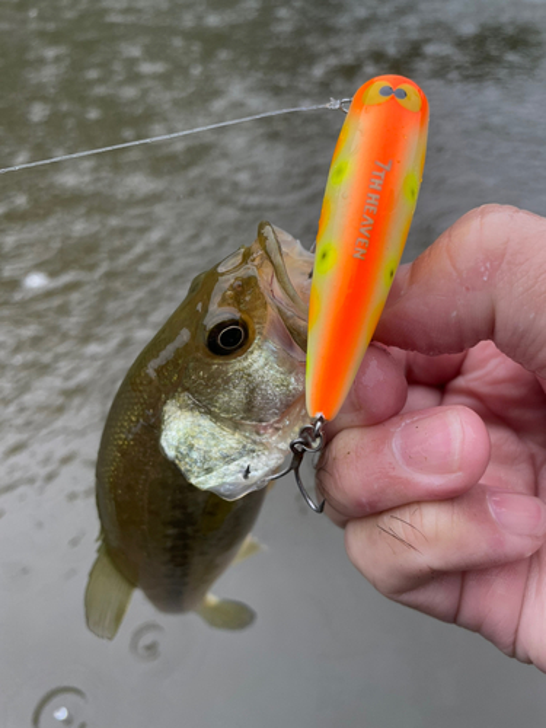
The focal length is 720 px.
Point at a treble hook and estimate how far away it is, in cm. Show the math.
Pixel: (299, 450)
Edges: (309, 507), (319, 415)
Apparent size = sqrt((319 - 309)^2 + (507 - 415)^2) = 93 px
Real size ≈ 2.2 cm
Depth = focal length * real size / apparent size = 720 * 2.2 / 93 = 17.0 cm
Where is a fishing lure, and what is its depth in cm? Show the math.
Pixel: (358, 245)
Edges: (302, 494), (398, 79)
Apparent size = sqrt((398 - 302)^2 + (494 - 79)^2) = 426 px
Real size ≈ 8.9 cm
Depth = focal length * real size / apparent size = 720 * 8.9 / 426 = 15.0 cm
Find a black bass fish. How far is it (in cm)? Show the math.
Pixel: (201, 436)
Edges: (111, 637), (277, 229)
Apparent size = sqrt((277 - 111)^2 + (637 - 229)^2) = 440 px
Real size ≈ 11.8 cm
Depth = focal length * real size / apparent size = 720 * 11.8 / 440 = 19.3 cm
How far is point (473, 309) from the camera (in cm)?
17.8
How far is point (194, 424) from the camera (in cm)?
19.0
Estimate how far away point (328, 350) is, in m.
0.156
